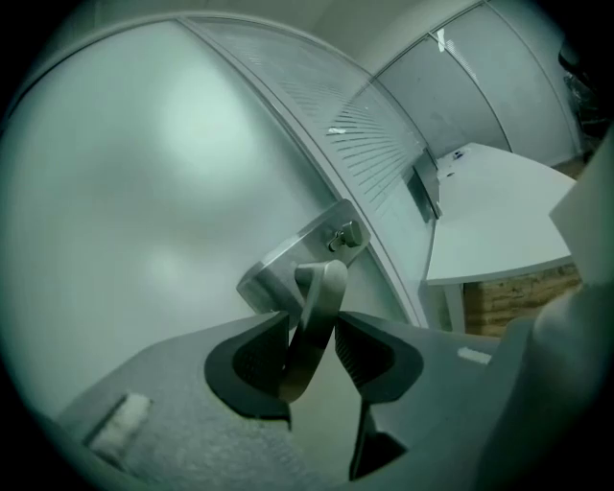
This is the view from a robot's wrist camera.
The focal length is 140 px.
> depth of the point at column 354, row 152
30 cm
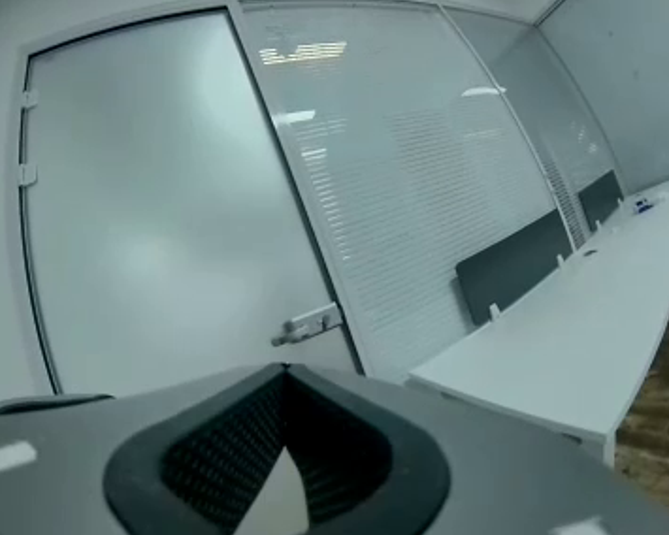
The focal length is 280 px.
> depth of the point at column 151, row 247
69 cm
